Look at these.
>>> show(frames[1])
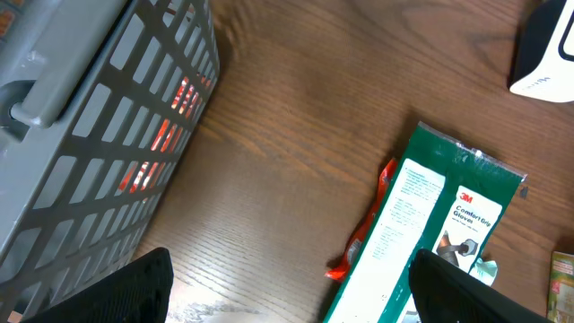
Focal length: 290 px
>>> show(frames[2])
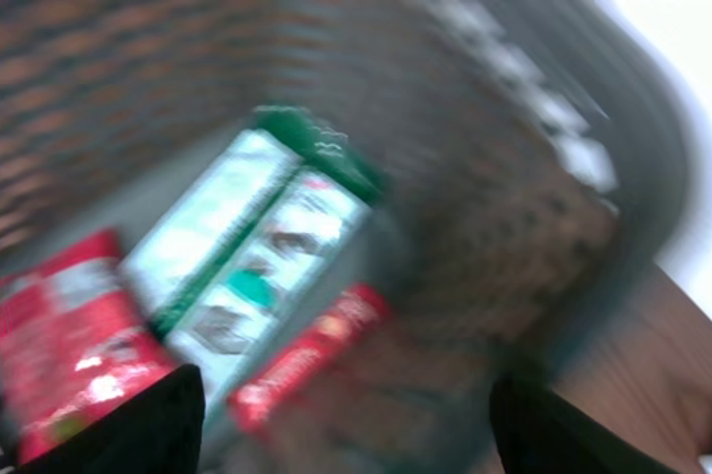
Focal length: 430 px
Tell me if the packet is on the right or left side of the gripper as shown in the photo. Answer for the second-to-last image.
right

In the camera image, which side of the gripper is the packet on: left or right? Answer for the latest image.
left

